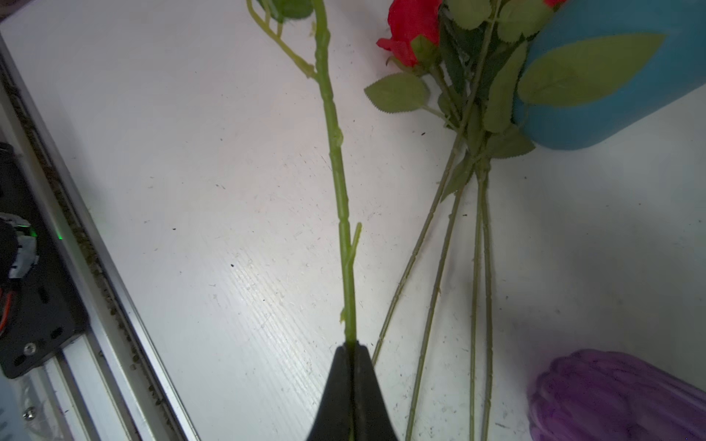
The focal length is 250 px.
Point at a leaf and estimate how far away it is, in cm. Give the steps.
Location: (579, 72)
Opposite edges: (585, 40), (600, 98)
Size in the image = √((600 − 585)² + (98 − 40)²) = 60 px
Physical size ≈ 3.5 cm
Depth = focal length × physical size / size in the image = 250 × 3.5 / 60 = 14.6 cm
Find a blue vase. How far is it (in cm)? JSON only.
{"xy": [560, 127], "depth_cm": 19.5}
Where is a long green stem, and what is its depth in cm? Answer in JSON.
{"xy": [459, 193], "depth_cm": 22.2}
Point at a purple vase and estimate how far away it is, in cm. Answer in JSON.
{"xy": [601, 397], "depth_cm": 15.6}
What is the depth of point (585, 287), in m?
0.21
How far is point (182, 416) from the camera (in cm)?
21.2
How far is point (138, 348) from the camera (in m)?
0.23
